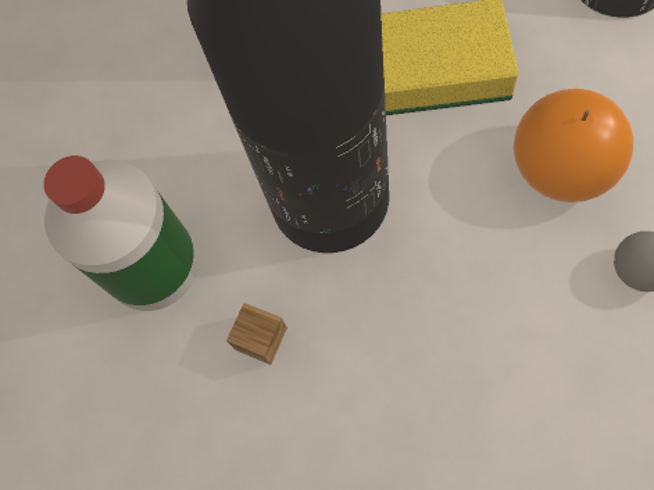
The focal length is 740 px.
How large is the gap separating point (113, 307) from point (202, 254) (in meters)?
0.07

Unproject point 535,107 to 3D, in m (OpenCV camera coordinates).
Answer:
(0.139, -0.092, 0.490)

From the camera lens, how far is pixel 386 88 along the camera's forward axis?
0.53 meters

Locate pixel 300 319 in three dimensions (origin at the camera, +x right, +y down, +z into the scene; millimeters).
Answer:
(-18, 52, 513)

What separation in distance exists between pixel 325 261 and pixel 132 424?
17.1cm

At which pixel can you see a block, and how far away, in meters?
(257, 333), 0.484 meters

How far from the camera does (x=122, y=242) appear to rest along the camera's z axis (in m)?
0.43

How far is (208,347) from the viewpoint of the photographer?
0.51m

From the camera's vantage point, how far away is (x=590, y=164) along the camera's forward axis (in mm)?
467

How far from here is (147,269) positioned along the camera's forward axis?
0.46m

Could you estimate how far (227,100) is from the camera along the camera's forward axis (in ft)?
1.21

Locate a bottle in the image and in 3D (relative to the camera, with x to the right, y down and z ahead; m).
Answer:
(118,232), at (-0.121, -0.007, 0.426)

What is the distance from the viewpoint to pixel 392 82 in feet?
1.75

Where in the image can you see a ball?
(647, 261)

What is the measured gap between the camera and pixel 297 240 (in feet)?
1.71
